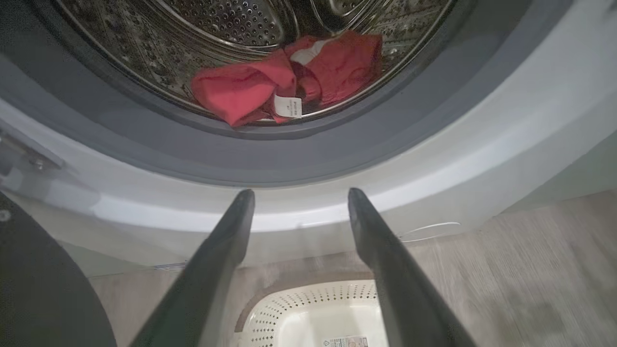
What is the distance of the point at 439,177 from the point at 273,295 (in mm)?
302

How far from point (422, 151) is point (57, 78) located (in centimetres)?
31.3

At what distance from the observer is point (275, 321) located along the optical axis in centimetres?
46.5

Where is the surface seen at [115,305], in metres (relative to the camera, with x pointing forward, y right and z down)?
(0.518, -0.439, 0.279)

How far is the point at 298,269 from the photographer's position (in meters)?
0.513

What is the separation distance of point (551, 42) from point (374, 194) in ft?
0.640

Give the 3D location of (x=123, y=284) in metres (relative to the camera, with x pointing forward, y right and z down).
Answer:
(0.540, -0.436, 0.240)

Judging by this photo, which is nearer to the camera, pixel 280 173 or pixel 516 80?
pixel 516 80

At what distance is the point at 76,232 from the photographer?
0.263 m

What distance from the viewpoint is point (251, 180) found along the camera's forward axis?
0.248 meters

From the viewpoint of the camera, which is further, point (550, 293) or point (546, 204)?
point (546, 204)

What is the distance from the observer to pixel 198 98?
0.790 ft

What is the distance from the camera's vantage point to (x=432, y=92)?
18.3 cm

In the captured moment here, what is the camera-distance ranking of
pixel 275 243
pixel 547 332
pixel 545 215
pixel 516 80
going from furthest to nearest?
pixel 545 215, pixel 547 332, pixel 275 243, pixel 516 80

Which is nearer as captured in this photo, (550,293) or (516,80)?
(516,80)

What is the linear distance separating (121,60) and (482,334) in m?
0.688

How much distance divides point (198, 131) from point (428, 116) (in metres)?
0.232

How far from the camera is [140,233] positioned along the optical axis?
0.284 m

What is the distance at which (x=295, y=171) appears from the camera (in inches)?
9.67

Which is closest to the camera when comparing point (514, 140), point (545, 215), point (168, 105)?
point (514, 140)

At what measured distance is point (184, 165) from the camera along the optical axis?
238 millimetres

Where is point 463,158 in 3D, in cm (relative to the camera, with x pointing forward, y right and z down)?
(23.6, 15.6, -2.5)

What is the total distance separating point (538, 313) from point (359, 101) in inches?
22.73
